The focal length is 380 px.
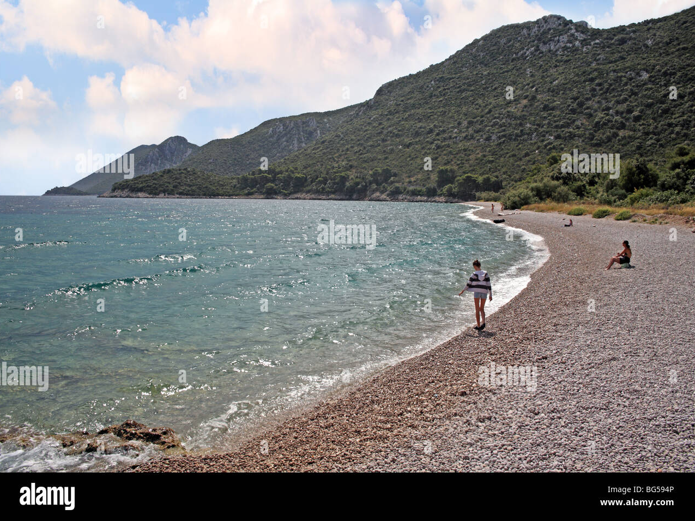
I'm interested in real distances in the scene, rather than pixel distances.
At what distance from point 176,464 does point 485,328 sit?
955cm

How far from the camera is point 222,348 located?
11732 mm

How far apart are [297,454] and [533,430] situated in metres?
3.83

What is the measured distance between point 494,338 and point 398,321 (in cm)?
371

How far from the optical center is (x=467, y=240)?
121 ft

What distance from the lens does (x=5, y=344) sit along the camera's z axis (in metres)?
12.1

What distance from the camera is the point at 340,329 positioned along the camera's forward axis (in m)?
13.3

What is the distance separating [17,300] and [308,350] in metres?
14.9

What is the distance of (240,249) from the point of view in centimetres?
3419

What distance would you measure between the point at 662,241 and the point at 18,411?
32.9m

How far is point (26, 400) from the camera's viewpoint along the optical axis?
8528 mm

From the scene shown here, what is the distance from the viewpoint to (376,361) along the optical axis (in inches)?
417

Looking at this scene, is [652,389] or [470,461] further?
[652,389]

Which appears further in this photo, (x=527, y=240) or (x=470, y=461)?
(x=527, y=240)

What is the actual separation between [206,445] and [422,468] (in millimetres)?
3981

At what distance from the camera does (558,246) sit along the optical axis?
2904 cm

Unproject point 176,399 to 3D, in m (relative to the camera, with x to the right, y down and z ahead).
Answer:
(-3.88, 3.17, 8.60)

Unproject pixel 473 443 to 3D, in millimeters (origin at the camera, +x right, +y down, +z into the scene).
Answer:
(1965, 2858, 5922)

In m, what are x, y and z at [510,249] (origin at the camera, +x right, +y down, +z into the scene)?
(12.95, -0.88, 30.16)

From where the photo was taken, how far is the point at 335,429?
6870 mm
